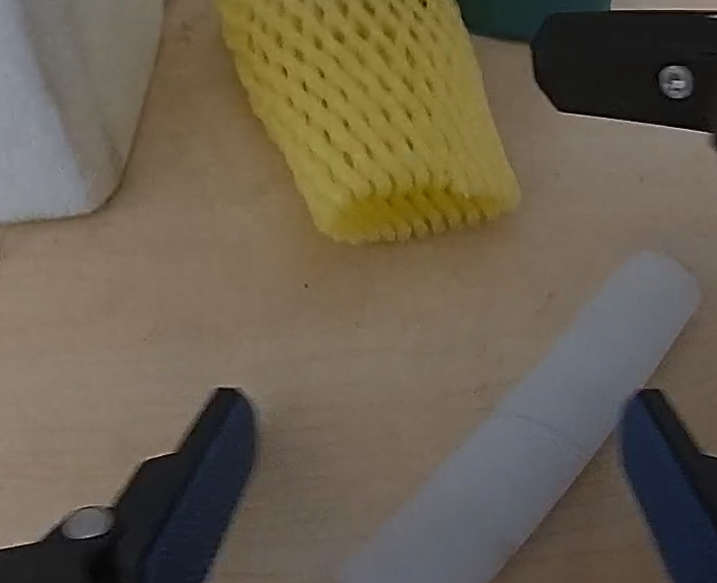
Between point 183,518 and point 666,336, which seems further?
point 666,336

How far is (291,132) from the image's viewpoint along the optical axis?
0.478ft

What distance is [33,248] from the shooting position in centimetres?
15.1

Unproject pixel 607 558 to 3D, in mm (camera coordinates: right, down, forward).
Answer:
(50, 56, 114)

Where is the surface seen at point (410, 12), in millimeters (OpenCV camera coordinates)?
(13, -76, 159)

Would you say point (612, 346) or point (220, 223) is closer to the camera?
point (612, 346)

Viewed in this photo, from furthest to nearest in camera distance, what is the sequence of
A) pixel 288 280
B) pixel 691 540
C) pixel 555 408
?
1. pixel 288 280
2. pixel 555 408
3. pixel 691 540

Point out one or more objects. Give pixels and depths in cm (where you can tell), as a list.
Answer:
- yellow foam net sleeve (362, 112)
- white foam roll (526, 446): 12.0 cm

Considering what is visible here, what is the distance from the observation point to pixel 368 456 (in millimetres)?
126

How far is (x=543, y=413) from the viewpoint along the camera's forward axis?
12.3cm

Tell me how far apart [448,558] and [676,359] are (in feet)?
0.24

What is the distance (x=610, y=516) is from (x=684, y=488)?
0.04 metres

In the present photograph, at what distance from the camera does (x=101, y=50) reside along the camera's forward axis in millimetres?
135

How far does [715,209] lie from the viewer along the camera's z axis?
6.40 inches

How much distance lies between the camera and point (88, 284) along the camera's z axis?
0.15 m

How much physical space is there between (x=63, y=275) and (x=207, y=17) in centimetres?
10.9

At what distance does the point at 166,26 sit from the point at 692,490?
0.682 feet

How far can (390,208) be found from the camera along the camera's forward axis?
140mm
